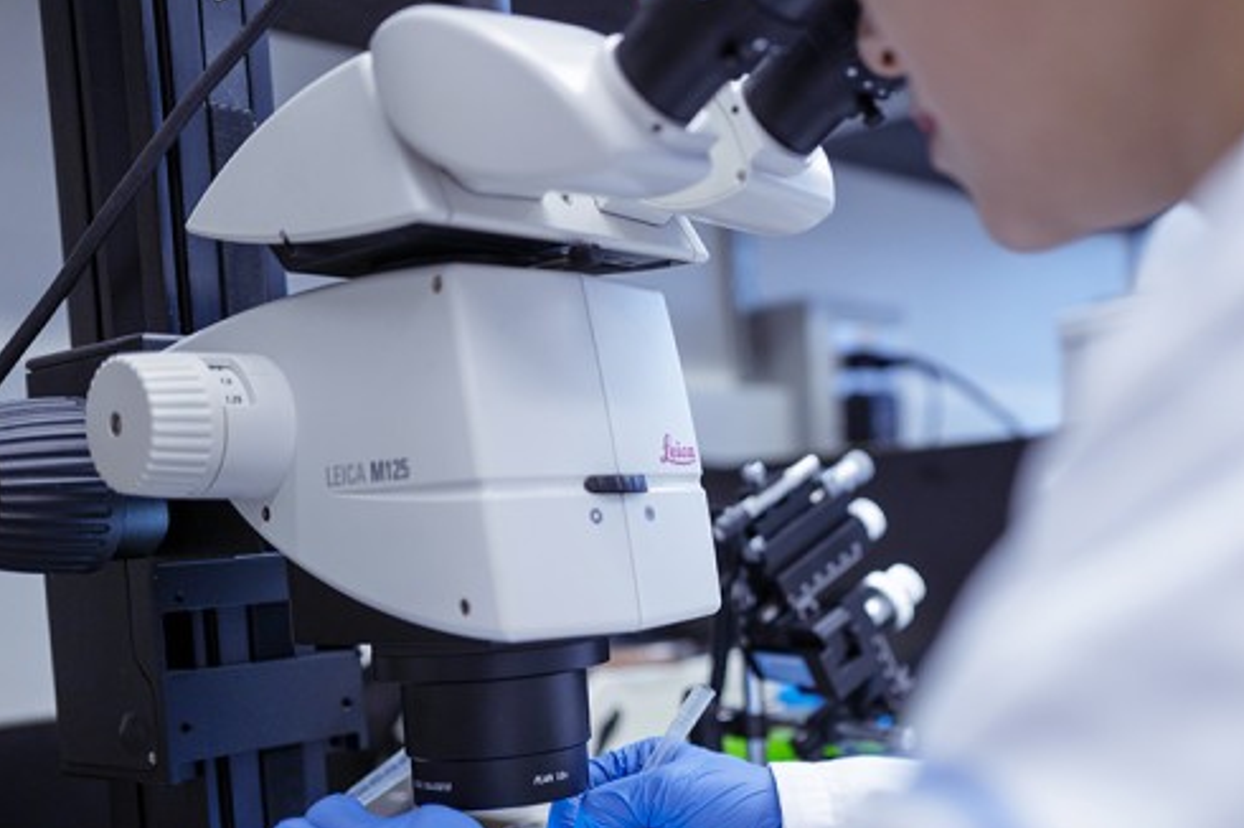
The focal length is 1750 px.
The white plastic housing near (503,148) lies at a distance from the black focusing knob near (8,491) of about 22.9 cm.
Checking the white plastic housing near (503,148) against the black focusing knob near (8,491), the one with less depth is the white plastic housing.
